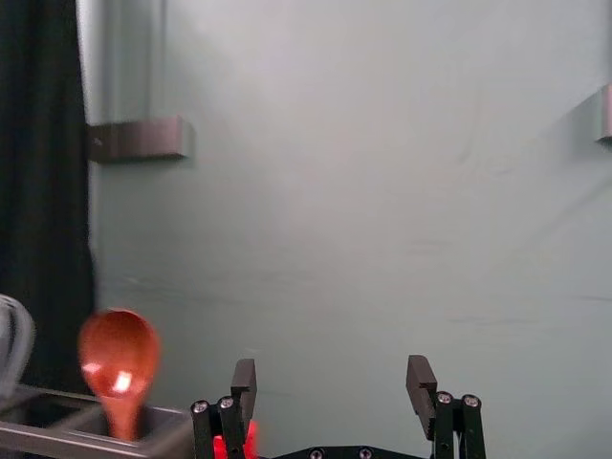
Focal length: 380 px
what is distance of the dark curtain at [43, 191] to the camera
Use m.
approx. 0.850 m
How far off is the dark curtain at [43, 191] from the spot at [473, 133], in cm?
approx. 92.7 cm
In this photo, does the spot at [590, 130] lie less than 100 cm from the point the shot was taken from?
yes
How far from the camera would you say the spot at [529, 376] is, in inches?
approx. 26.2 in
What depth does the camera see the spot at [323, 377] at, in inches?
approx. 30.6 in
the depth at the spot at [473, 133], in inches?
approx. 27.4 in
